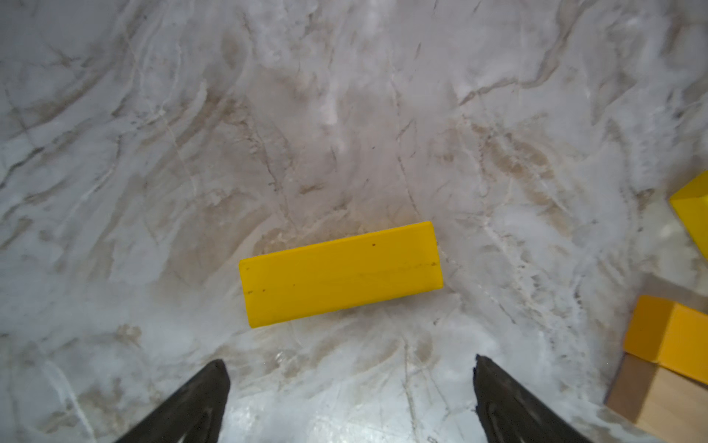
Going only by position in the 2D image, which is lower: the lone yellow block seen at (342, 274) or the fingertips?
The fingertips.
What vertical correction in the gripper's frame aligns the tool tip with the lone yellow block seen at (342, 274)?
0.8 inches up.
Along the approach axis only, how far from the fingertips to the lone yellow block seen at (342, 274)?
1.2 inches.
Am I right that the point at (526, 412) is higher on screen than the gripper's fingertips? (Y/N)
N.
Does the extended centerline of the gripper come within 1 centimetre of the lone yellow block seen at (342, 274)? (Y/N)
N.
